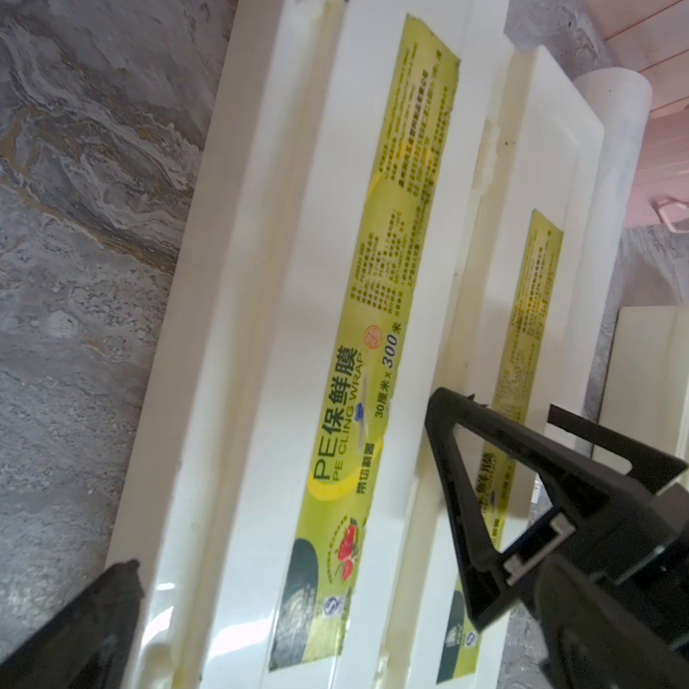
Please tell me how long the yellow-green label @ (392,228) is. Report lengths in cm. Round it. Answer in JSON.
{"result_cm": 21}

